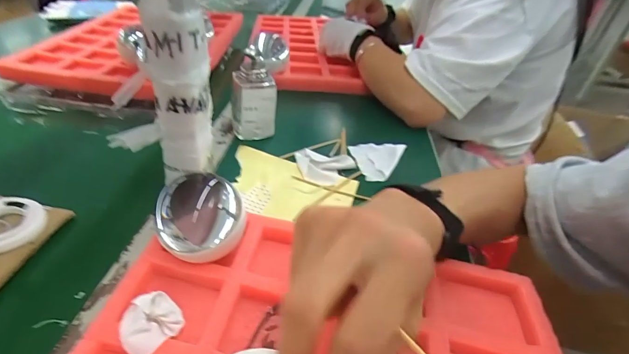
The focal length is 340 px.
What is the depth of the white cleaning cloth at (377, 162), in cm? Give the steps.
Edges: (347, 147), (406, 148)
True size ≈ 8.1 cm
Size in the image = √((406 - 347)² + (148 - 147)²) = 59 px
Depth = focal length · true size / size in the image = 340 · 8.1 / 59 = 46.7 cm
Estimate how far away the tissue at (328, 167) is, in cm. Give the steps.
Edges: (294, 157), (356, 166)
True size ≈ 8.3 cm
Size in the image = √((356 - 294)² + (166 - 157)²) = 63 px
Depth = focal length · true size / size in the image = 340 · 8.3 / 63 = 44.8 cm
